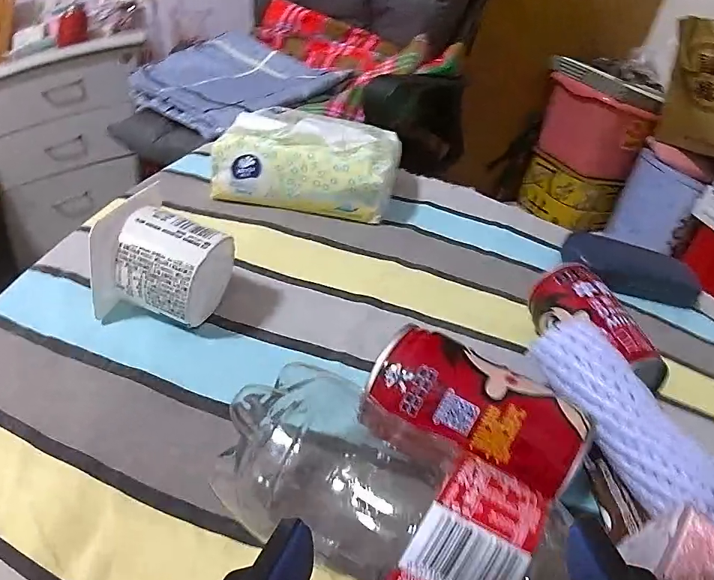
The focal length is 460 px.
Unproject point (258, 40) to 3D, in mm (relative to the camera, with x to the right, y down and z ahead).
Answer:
(-207, -491, 792)

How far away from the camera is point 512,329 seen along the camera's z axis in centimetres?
26.8

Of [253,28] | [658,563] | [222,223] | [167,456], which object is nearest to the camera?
[658,563]

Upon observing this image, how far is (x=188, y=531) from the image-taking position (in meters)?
0.146

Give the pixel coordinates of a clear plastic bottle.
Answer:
(374, 508)

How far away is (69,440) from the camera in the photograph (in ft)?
0.549

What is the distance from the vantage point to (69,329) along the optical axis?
21.9 cm

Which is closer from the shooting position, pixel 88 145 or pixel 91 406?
pixel 91 406

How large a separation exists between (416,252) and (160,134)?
506 millimetres

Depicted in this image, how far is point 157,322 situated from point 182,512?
4.35 inches

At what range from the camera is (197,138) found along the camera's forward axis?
58.9 centimetres

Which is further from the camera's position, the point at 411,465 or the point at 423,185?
the point at 423,185

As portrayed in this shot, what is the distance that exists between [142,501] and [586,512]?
190 mm

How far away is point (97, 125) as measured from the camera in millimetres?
896

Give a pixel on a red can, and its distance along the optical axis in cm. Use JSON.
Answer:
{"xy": [479, 414], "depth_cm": 15.2}

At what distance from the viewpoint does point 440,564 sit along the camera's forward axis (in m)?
0.100

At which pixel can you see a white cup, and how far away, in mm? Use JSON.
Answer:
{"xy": [168, 268], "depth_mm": 205}

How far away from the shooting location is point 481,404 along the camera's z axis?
0.154m

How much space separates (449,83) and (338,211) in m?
0.489

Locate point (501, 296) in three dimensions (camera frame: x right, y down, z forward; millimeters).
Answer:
(94, 3, 295)
